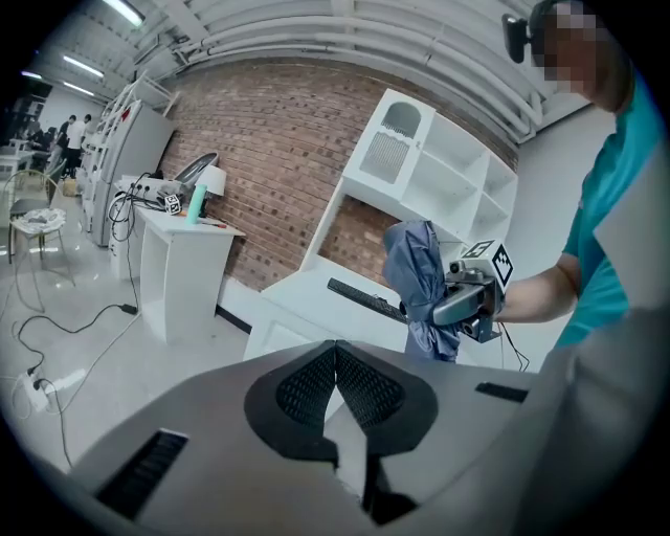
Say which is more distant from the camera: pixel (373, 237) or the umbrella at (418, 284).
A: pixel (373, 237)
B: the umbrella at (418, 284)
A
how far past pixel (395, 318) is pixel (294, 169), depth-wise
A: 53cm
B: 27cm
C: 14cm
B
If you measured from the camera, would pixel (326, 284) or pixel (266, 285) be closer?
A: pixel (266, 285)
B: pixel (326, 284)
B
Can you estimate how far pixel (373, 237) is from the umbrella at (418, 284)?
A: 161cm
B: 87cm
B
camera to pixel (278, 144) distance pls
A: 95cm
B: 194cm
A
